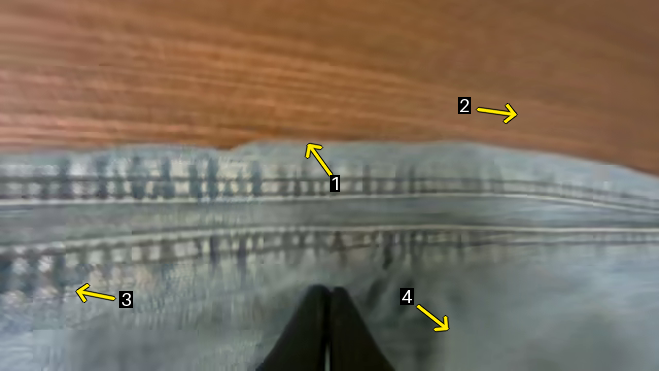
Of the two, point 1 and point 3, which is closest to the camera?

point 3

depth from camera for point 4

4.7 in

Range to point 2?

5.5 in

